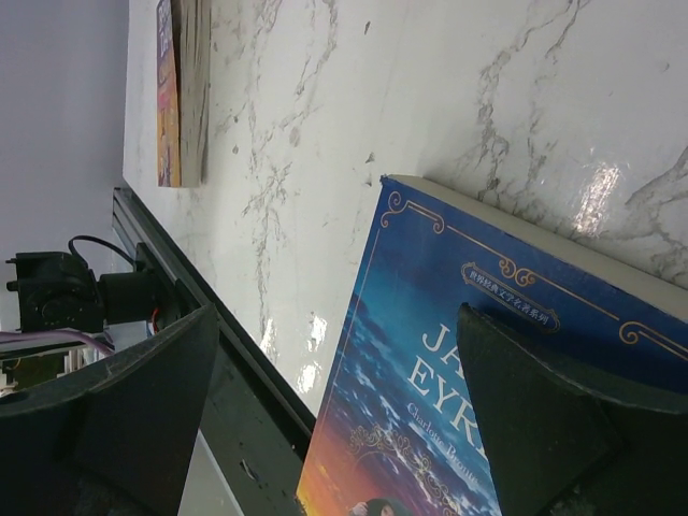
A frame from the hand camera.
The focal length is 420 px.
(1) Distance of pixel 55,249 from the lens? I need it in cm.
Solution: The camera is 73.4 centimetres from pixel 55,249.
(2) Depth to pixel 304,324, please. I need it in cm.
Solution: Roughly 28.5 centimetres from the viewpoint.
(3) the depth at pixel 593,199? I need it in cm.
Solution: 14.1 centimetres.
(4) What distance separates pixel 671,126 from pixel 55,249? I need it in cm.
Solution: That's roughly 85.9 centimetres.
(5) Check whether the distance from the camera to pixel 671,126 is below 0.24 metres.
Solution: yep
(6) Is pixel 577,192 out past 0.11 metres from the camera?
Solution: yep
